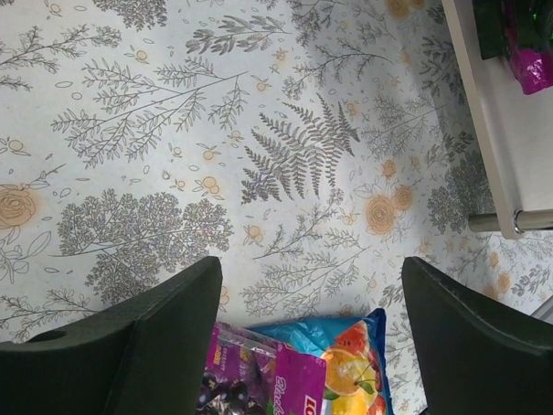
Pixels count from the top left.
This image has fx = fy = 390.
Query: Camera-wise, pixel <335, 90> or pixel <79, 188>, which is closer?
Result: Pixel <79, 188>.
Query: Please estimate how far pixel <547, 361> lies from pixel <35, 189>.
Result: 325 mm.
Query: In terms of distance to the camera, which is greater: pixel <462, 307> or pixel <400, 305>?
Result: Pixel <400, 305>.
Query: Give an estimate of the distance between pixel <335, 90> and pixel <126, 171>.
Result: 229 mm.
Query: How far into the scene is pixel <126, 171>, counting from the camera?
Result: 326 mm.
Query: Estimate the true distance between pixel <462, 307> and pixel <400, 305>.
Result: 375 mm.
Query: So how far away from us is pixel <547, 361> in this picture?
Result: 52 mm.
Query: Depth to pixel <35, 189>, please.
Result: 298 mm.
